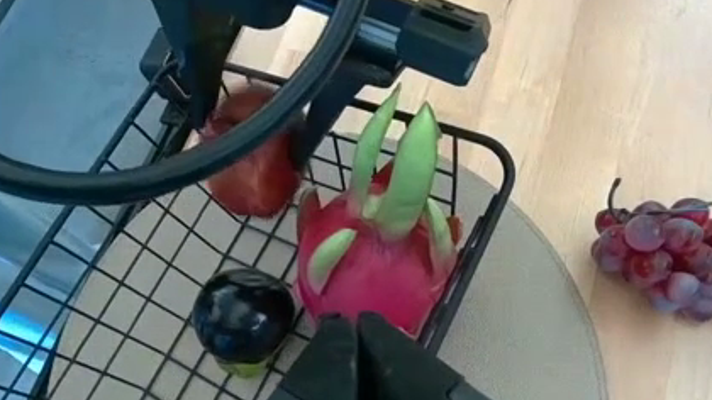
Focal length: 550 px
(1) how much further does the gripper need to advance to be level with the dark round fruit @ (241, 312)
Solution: Around 20.0 centimetres.
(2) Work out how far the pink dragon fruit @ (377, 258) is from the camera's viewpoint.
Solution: Around 27.3 centimetres.
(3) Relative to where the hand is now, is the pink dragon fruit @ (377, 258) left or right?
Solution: Right.
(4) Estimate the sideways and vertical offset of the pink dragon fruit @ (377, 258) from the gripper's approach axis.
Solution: Right 2.9 centimetres / down 4.6 centimetres.
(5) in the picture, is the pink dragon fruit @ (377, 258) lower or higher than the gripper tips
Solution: Higher.
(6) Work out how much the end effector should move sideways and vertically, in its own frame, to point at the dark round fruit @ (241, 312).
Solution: Left 4.4 centimetres / down 9.8 centimetres.
